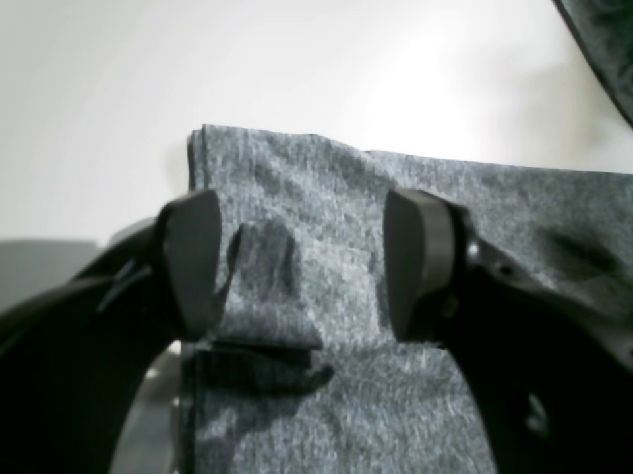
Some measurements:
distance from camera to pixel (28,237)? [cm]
15.7 centimeters
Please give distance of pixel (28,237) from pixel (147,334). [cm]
12.0 centimeters
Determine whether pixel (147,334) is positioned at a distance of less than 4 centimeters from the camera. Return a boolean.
false
